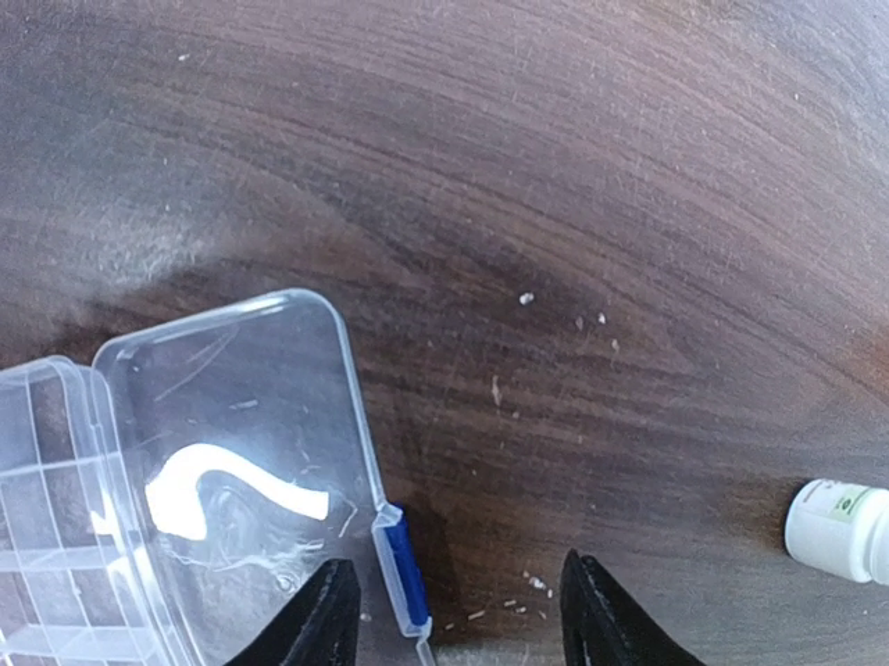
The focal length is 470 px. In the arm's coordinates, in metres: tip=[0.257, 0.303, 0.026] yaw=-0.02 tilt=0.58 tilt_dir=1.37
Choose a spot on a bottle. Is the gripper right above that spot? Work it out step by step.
Bottle: pixel (838, 521)
Where the gripper would land: (451, 558)
Error right in the picture ≈ 0.114 m
Error up in the picture ≈ -0.004 m
Picture right, in the arm's axes = (cos(yaw), sin(yaw)) = (cos(-0.02), sin(-0.02)) = (1.000, -0.020)
Picture up, in the arm's axes = (-sin(yaw), cos(yaw)) = (0.020, 1.000)
Move = error right × picture right + error up × picture up = 0.114 × (1.000, -0.020) + (-0.004) × (0.020, 1.000) = (0.114, -0.006) m
Target = tip + move = (0.257, 0.303) + (0.114, -0.006) = (0.371, 0.297) m
Distance to move = √(0.114² + (-0.006)²) = 0.114 m
Lined up (within 0.02 m)? 0.114 ≥ 0.02, so no
